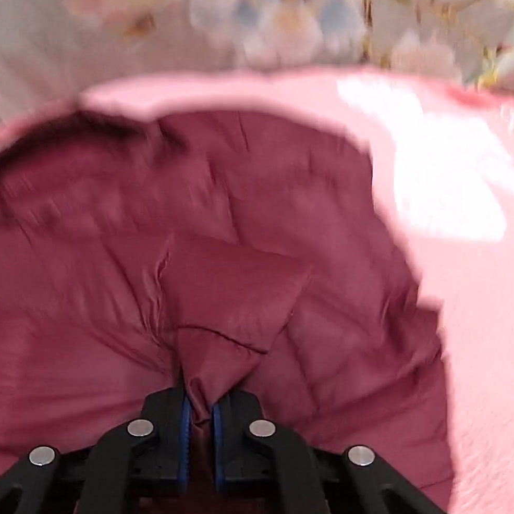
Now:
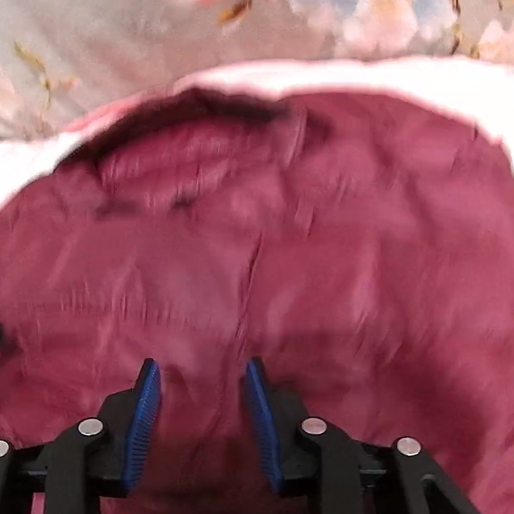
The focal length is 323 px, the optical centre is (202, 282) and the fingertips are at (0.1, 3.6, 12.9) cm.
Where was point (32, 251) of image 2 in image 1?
out of view
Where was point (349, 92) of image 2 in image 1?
[219, 108]
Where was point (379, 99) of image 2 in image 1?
[245, 114]
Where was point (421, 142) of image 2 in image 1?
[276, 155]
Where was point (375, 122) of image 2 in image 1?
[229, 137]
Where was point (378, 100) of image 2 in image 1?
[241, 116]
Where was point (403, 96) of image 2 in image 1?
[276, 110]
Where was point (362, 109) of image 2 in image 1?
[220, 125]
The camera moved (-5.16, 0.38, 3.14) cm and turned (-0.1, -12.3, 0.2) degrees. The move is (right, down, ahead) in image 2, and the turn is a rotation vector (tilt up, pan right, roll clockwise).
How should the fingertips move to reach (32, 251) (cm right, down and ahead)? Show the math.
Match in image 1: out of view, so can't triangulate
Depth by eye ≈ 24.9 cm
Right of the camera ≈ -14.6 cm
Down from the camera ≈ -2.7 cm
Offset = (right, down, depth) - fingertips = (-14.6, -2.7, 24.9) - (0.1, 3.6, 12.9) = (-14.7, -6.3, 12.0) cm
Would the fingertips close on that exact spot? no
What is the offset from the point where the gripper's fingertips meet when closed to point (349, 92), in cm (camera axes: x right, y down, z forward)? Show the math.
Match in image 1: (219, 108)
Lens distortion: too large to triangulate
Depth by eye ≈ 19.7 cm
Right of the camera ≈ 11.3 cm
Down from the camera ≈ -14.7 cm
Offset = (right, down, depth) - fingertips = (11.3, -14.7, 19.7) - (0.1, 3.6, 12.9) = (11.2, -18.3, 6.8) cm
Would the fingertips close on that exact spot? no
